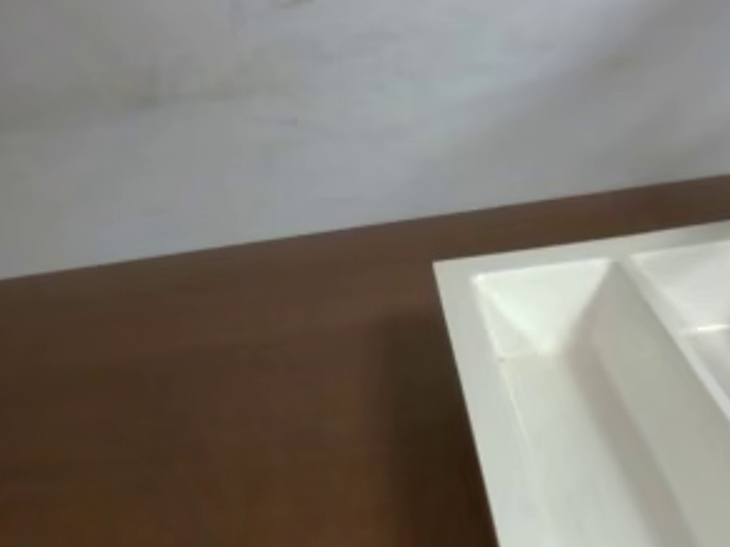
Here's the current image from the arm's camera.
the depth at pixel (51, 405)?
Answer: 44.8 centimeters
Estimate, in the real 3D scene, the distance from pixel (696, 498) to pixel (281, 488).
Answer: 17.2 centimeters
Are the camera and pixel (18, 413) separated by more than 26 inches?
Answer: No
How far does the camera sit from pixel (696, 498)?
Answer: 31.1 centimeters
